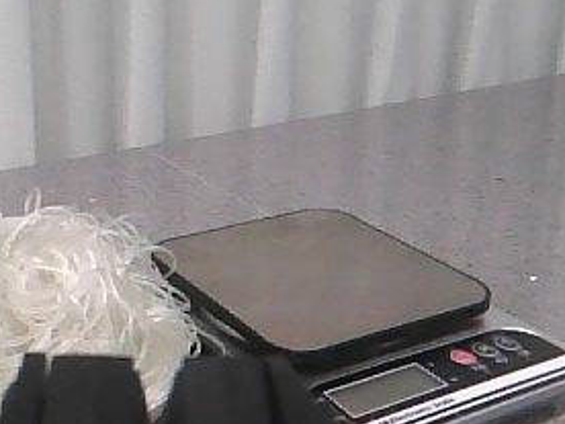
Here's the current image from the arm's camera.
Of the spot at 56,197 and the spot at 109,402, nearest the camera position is the spot at 109,402.
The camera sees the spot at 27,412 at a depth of 10 centimeters.
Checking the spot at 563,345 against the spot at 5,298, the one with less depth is the spot at 5,298.
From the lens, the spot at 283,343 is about 46 centimeters away.
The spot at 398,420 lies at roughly 43 centimeters from the camera.
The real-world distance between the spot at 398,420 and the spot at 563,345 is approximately 15 centimeters.
